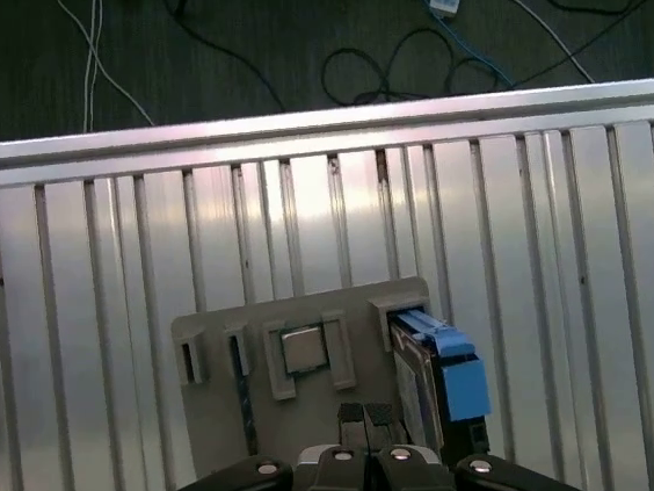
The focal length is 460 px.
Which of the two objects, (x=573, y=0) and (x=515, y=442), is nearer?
(x=515, y=442)

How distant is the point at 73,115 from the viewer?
1214mm

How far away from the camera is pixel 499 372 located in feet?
1.25

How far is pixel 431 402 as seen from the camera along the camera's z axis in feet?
0.75

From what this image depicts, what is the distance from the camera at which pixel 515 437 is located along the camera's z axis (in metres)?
0.38

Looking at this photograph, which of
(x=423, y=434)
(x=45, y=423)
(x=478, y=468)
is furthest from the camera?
(x=45, y=423)

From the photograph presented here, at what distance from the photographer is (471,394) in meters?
0.22

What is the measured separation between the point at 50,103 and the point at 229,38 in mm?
502

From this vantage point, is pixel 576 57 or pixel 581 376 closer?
pixel 581 376

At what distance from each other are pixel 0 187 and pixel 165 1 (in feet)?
3.44

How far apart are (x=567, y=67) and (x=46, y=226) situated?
4.387 ft

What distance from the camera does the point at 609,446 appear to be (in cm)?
37.8

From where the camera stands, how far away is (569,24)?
126.0 centimetres

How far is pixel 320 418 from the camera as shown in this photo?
0.36m

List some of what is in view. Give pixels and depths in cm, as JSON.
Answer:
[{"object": "holder", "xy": [215, 426], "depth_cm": 36.3}, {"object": "chip", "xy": [302, 349], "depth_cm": 35.7}, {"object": "disk", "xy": [414, 370], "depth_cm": 25.9}]

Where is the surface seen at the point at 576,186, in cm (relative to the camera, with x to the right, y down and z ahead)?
(21.3, -5.0, 38.7)

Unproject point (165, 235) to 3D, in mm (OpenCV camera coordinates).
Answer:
(-132, -9, 376)

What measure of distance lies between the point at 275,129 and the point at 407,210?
0.420ft
